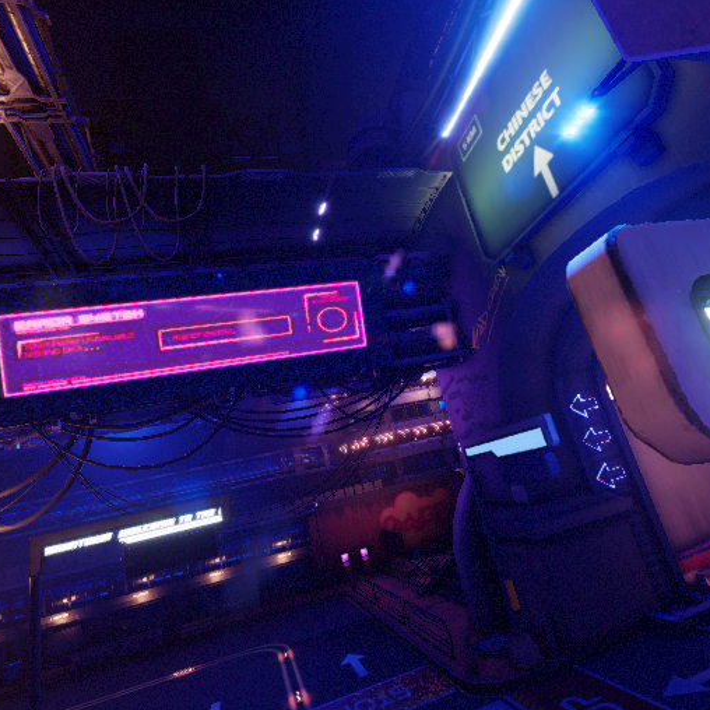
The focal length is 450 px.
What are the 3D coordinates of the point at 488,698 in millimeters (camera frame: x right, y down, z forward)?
(4026, 10267, 13953)

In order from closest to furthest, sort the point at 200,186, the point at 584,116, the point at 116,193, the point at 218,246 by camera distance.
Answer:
the point at 584,116
the point at 116,193
the point at 200,186
the point at 218,246

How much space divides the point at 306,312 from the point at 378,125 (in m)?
12.2

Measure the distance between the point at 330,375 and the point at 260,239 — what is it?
223 inches

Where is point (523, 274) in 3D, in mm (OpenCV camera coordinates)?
(5817, -2813, 15210)

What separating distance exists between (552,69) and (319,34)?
68720 millimetres

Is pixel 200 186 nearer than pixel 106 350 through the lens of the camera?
Yes

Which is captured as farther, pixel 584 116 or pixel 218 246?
pixel 218 246

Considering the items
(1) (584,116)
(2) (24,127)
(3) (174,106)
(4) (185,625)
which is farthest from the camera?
(3) (174,106)

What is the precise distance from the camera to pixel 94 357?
15.0 meters

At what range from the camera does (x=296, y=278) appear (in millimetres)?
16905

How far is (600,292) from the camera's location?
1.68 m

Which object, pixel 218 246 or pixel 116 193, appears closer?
pixel 116 193

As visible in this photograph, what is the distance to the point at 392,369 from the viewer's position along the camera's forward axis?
59.7 ft

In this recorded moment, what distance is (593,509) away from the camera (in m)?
16.5

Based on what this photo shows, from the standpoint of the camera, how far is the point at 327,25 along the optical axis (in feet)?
214

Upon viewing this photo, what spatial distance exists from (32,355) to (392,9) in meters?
77.3

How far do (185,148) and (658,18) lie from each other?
2902 inches

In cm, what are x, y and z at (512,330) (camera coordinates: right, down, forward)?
(596, -97, 1682)

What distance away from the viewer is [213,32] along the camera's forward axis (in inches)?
2449

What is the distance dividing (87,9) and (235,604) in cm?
7206

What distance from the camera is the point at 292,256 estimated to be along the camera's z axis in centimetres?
1714

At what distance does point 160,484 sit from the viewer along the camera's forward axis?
3490 centimetres
